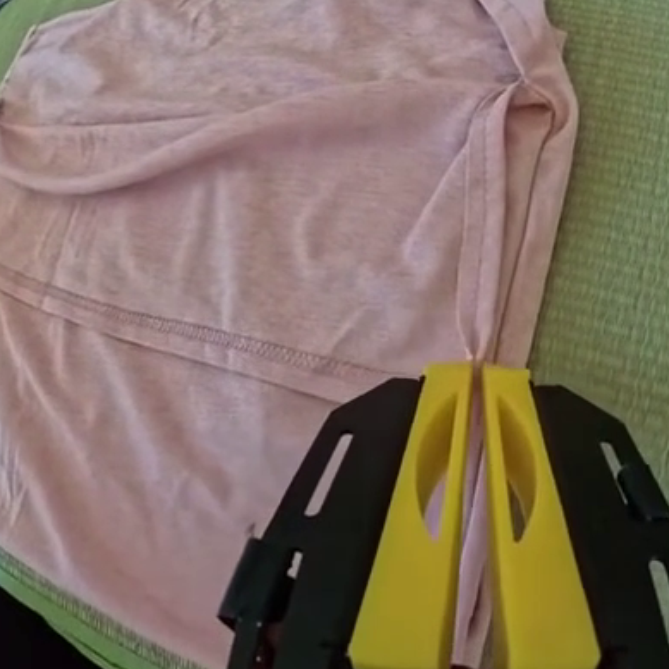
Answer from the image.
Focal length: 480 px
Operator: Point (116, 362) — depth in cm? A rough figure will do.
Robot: I'd say 28 centimetres.
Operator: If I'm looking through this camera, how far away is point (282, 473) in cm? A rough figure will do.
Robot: Roughly 23 centimetres.
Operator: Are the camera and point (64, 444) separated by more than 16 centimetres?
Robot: yes
